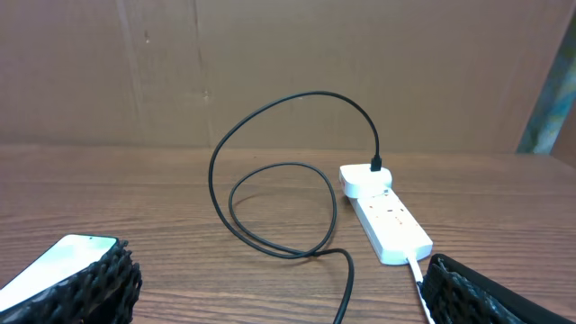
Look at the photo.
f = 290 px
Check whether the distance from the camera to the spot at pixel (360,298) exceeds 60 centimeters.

no

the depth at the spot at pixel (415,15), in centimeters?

Approximately 51.7 centimeters.

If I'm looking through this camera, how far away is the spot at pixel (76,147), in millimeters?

It's about 639 millimeters away.

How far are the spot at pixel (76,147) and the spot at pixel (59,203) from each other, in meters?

My estimate is 0.247 meters.

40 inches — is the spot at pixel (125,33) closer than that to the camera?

yes

